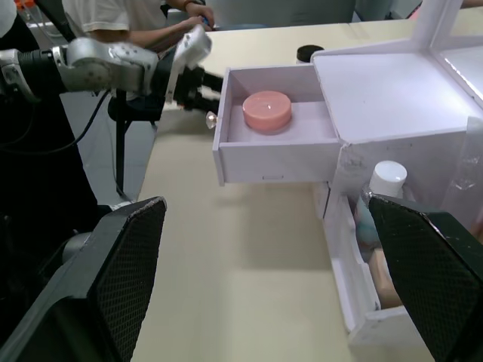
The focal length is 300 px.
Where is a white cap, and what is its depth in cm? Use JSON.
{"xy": [389, 175], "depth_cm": 21.6}
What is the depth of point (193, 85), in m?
0.425
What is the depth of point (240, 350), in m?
0.247
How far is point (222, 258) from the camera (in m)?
0.306
